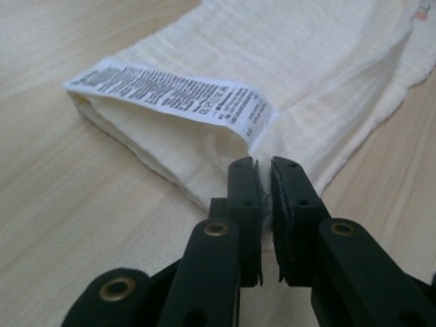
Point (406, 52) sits 19.8 centimetres from the camera.
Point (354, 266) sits 5.6 centimetres from the camera.
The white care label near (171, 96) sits 12.3 centimetres from the camera.
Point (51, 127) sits 14.2 centimetres from the camera.
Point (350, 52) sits 18.9 centimetres from the camera.
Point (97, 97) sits 12.5 centimetres from the camera.
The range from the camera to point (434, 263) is 12.2 centimetres.
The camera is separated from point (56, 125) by 14.2 centimetres.
